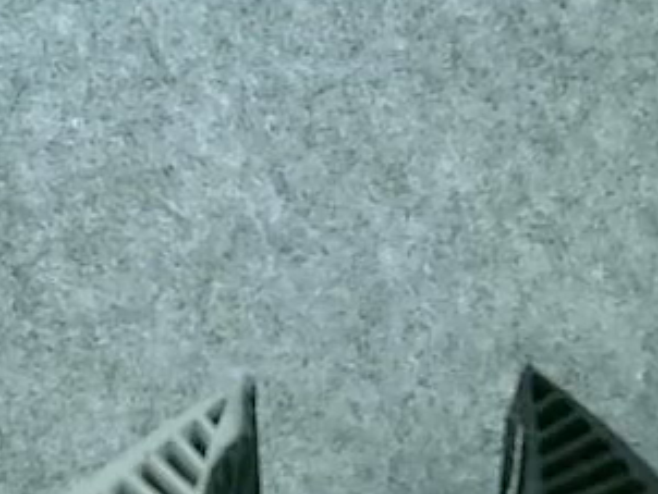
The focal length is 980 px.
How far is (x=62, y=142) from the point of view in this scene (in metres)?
0.22

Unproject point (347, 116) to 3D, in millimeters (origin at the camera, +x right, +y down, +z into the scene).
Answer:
(4, -30, 227)

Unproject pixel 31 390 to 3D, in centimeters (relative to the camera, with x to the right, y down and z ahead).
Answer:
(-6.3, 3.1, 21.1)

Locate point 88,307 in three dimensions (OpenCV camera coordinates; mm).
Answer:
(-52, 13, 215)

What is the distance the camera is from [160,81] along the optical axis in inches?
8.85

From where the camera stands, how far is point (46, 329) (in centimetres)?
21.3

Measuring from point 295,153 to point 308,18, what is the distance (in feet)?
0.11

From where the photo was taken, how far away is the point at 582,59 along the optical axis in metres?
0.23

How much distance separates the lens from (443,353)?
0.721 feet

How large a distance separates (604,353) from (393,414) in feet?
0.17

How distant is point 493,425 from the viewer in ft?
0.71

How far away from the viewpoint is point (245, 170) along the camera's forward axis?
0.22 m

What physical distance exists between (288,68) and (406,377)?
0.08m

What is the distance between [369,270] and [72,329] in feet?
0.22

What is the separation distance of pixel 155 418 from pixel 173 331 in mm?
19

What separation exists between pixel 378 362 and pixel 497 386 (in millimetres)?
28

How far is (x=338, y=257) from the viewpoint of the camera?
221mm

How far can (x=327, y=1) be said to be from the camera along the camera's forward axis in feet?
0.76
